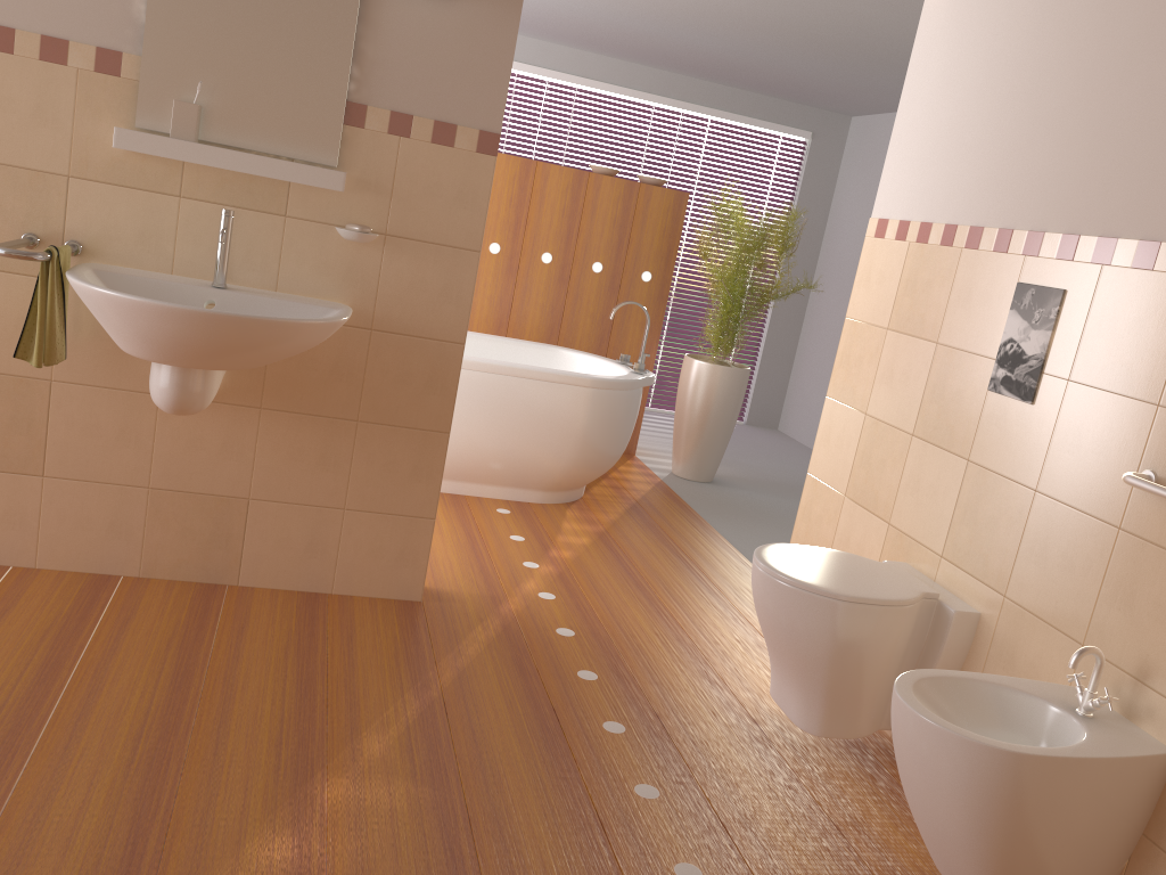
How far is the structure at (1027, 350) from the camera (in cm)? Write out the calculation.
Endpoints: (1042, 285), (1010, 397)
Physical size ≈ 28.4 cm
Size in pixels = √((1042 - 1010)² + (397 - 285)²) = 116 px
Focal length ≈ 1010 px
Distance from the camera = focal length · physical size / size in pixels = 1010 · 28.4 / 116 = 247.3 cm
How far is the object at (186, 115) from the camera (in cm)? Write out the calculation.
Endpoints: (198, 82), (191, 141)
Physical size ≈ 15.1 cm
Size in pixels = √((198 - 191)² + (141 - 82)²) = 59 px
Distance from the camera = focal length · physical size / size in pixels = 1010 · 15.1 / 59 = 258.5 cm
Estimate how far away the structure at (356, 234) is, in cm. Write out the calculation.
Endpoints: (335, 230), (378, 235)
Physical size ≈ 11.5 cm
Size in pixels = √((378 - 335)² + (235 - 230)²) = 43 px
Distance from the camera = focal length · physical size / size in pixels = 1010 · 11.5 / 43 = 270.1 cm
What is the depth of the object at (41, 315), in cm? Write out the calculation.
Endpoints: (69, 247), (33, 366)
Physical size ≈ 30.6 cm
Size in pixels = √((69 - 33)² + (366 - 247)²) = 124 px
Distance from the camera = focal length · physical size / size in pixels = 1010 · 30.6 / 124 = 249.2 cm
